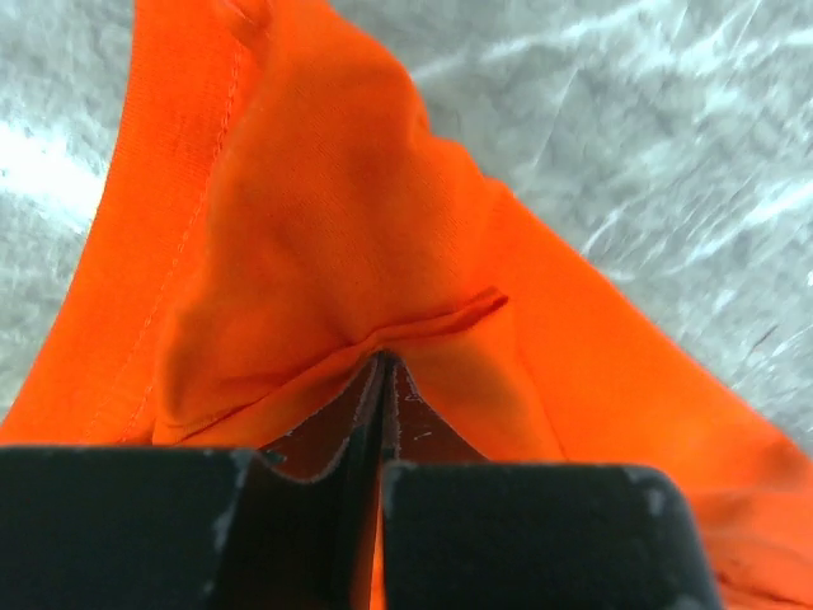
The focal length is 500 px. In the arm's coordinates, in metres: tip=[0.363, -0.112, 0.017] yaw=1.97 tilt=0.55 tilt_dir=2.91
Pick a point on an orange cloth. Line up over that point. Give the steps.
Orange cloth: pixel (343, 234)
Where the gripper would land: (381, 361)
Error right in the image ≈ -0.011 m
Error up in the image ≈ 0.043 m
Image right, in the arm's axes = (cos(yaw), sin(yaw)) = (cos(1.97), sin(1.97)) = (-0.389, 0.921)
Image up, in the arm's axes = (-sin(yaw), cos(yaw)) = (-0.921, -0.389)
Move = error right · image right + error up · image up = -0.011 · (-0.389, 0.921) + 0.043 · (-0.921, -0.389) = (-0.035, -0.027) m
New position = tip + move = (0.363, -0.112) + (-0.035, -0.027) = (0.328, -0.139) m
Length of the move = √((-0.035)² + (-0.027)²) = 0.044 m
Lined up to begin with (within 0.02 m)? 0.044 ≥ 0.02, so no
